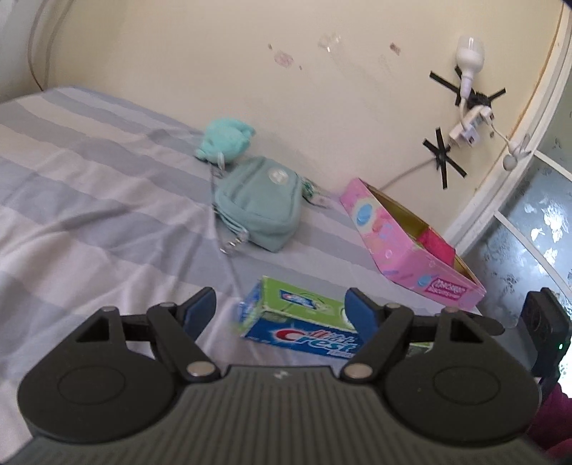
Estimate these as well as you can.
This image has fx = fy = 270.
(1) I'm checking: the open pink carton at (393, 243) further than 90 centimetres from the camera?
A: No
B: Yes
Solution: A: No
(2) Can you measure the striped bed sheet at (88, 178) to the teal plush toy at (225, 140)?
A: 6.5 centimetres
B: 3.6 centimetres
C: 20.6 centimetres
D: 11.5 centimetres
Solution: C: 20.6 centimetres
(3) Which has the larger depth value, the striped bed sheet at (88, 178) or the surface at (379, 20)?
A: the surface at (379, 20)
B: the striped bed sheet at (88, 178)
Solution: A: the surface at (379, 20)
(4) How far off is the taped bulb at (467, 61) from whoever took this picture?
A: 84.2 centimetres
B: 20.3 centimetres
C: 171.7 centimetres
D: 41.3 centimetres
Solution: D: 41.3 centimetres
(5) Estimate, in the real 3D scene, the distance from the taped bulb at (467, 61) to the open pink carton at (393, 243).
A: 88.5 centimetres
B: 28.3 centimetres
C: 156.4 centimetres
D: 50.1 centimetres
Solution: D: 50.1 centimetres
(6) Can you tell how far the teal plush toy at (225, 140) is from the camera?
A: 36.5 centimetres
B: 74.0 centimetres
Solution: A: 36.5 centimetres
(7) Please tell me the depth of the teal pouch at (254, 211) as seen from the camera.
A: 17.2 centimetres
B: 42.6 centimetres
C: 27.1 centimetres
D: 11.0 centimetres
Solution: C: 27.1 centimetres
